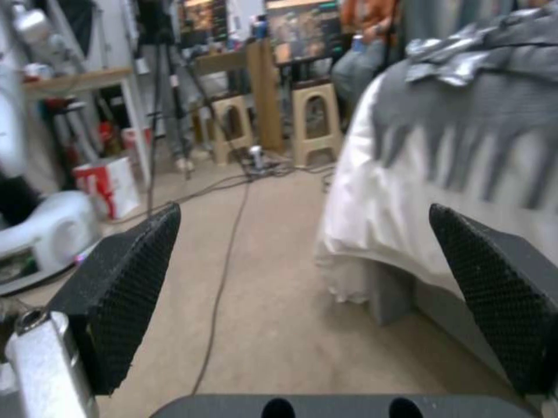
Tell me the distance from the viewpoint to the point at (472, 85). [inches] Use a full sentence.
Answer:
The camera sees the point at (472, 85) at a depth of 17.1 in.
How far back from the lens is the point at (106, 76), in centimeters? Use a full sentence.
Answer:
The point at (106, 76) lies at roughly 180.4 cm from the camera.
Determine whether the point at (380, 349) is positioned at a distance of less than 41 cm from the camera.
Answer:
no
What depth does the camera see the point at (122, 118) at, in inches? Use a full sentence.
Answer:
The z-distance from the camera to the point at (122, 118) is 119.5 in.
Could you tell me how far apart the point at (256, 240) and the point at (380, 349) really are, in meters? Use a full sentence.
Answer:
Taking depth into account, the point at (256, 240) and the point at (380, 349) are 0.729 m apart.
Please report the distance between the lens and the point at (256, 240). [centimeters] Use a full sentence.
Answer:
Seen from the camera, the point at (256, 240) lies at a depth of 136.2 cm.
